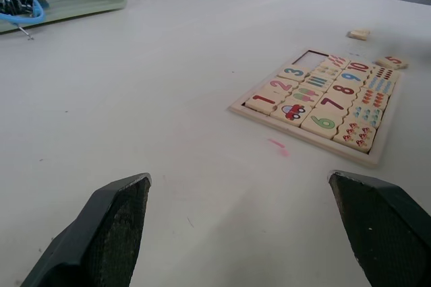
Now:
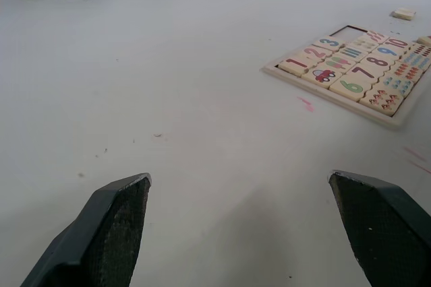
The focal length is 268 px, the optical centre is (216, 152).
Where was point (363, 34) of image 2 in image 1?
[325, 58]
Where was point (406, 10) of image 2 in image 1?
[360, 31]
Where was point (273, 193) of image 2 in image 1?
[256, 275]
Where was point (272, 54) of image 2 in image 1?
[237, 91]
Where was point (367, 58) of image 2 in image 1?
[334, 87]
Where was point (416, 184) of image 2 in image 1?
hidden
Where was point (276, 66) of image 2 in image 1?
[243, 104]
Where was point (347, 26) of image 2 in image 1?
[308, 51]
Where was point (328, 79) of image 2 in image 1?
[298, 116]
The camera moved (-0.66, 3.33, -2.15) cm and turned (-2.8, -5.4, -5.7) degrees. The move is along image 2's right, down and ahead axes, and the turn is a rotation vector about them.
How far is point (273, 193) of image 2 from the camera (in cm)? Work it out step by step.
In image 1: (256, 275)
Lens distortion: small
With the camera's turn undone = (256, 275) rotated by (2.8, 5.4, 5.7) degrees = (269, 266)
Parallax in y = 266 − 193 = 73 px
Pixels from centre = 266 − 152 = 114 px
Depth = (focal length × move down − pixels from centre × move ahead) ÷ parallax = (268 × 3.33 − 114 × (-2.15)) ÷ 73 = (892.44 − (-245.1)) ÷ 73 = 1137.54 ÷ 73 = 15.6 cm
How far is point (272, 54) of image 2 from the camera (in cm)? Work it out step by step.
In image 1: (237, 91)
Lens distortion: small
With the camera's turn undone = (237, 91) rotated by (2.8, 5.4, 5.7) degrees = (270, 80)
Parallax in y = 80 − 54 = 26 px
Pixels from centre = 80 − 152 = -72 px
Depth = (focal length × move down − pixels from centre × move ahead) ÷ parallax = (268 × 3.33 − (-72) × (-2.15)) ÷ 26 = (892.44 − 154.8) ÷ 26 = 737.64 ÷ 26 = 28.4 cm
